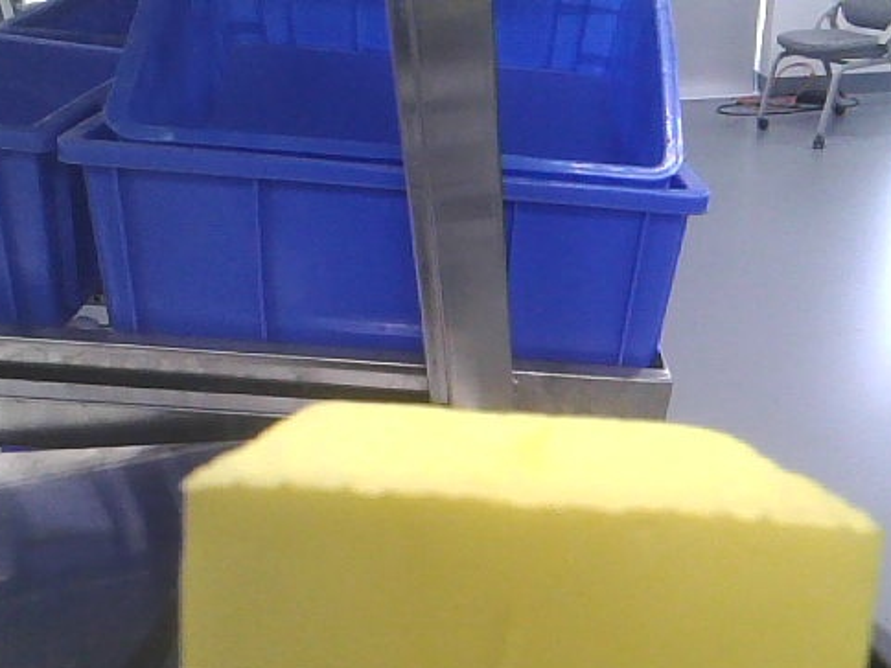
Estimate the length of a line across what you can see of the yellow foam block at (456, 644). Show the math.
True span ≈ 5.6 cm
Opposite edges: (183, 644), (867, 644)
Span in the image = 867 − 183 = 684 px
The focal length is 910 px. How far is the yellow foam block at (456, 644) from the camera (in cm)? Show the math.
Depth = focal length × true span ÷ span in the image = 910 × 5.6 ÷ 684 = 7.5 cm
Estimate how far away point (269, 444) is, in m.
0.085
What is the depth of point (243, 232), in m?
0.680
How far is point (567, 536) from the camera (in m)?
0.072
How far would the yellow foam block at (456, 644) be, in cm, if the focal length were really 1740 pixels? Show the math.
Depth = focal length × true span ÷ span in the image = 1740 × 5.6 ÷ 684 = 14.2 cm
